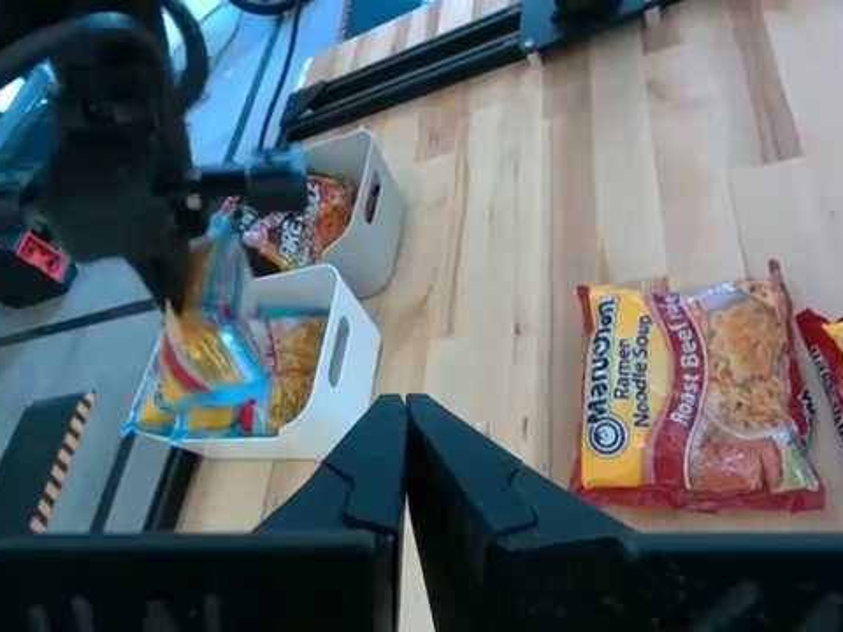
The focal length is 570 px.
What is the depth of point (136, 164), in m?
0.260
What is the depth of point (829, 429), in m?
0.293
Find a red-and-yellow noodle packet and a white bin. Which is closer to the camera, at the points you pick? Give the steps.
Red-and-yellow noodle packet: pixel (696, 406), depth ≈ 30.8 cm
White bin: pixel (345, 157), depth ≈ 55.4 cm
Comparison: 30.8 < 55.4
Answer: red-and-yellow noodle packet
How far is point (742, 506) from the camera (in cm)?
28.6
